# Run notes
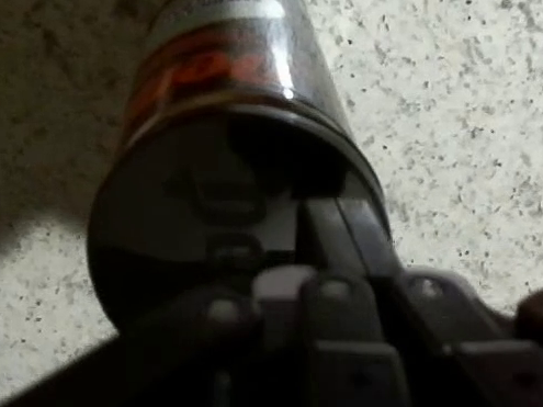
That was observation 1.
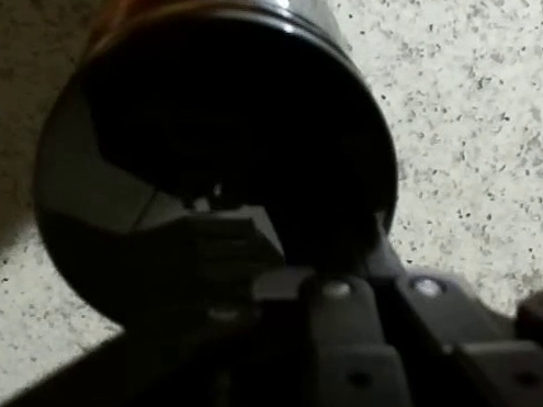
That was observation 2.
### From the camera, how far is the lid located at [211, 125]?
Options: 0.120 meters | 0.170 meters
0.170 meters

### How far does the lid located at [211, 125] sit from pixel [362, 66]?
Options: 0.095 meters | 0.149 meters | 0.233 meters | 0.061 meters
0.233 meters

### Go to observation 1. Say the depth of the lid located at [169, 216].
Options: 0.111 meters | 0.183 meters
0.183 meters

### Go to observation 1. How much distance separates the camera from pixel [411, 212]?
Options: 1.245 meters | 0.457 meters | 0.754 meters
0.457 meters

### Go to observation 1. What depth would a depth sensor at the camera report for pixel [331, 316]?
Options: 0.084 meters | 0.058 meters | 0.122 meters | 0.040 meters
0.122 meters

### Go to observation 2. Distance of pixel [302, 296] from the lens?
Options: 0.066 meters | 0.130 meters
0.130 meters

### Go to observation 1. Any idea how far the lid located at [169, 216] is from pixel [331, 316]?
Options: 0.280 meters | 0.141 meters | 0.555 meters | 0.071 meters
0.071 meters

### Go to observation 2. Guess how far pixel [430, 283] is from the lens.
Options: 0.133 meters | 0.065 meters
0.133 meters

